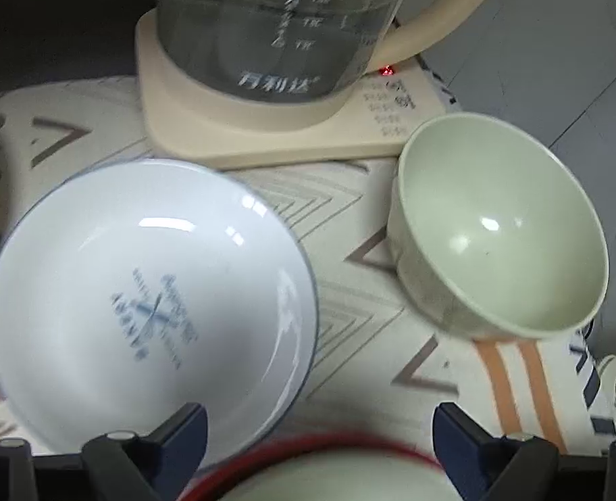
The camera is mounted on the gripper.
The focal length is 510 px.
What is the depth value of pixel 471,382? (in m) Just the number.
0.290

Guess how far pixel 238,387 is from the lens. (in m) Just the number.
0.254

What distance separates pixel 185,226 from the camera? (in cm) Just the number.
27.9

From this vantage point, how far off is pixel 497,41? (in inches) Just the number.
23.1

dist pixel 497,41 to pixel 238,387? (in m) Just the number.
0.556

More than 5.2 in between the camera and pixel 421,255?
Yes

